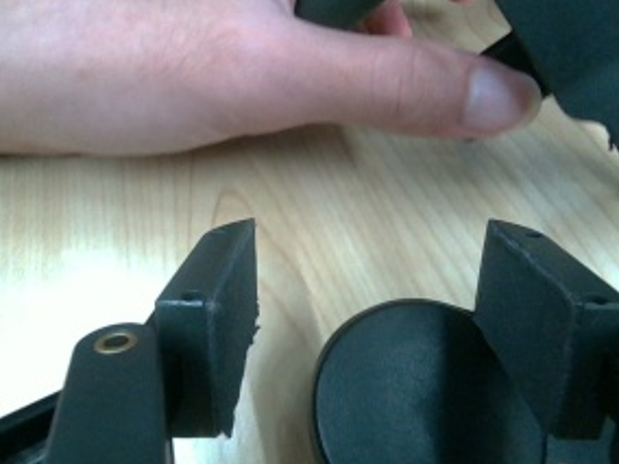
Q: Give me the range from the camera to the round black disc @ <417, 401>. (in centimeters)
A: 8.2 cm
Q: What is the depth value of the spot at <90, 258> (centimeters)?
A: 13.0 cm
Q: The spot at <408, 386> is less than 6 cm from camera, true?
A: no
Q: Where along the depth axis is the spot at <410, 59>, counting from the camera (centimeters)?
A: 10.3 cm
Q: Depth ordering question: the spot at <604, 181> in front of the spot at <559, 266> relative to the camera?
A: no
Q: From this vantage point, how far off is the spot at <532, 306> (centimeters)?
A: 7.7 cm
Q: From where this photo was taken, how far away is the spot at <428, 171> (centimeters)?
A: 14.6 cm
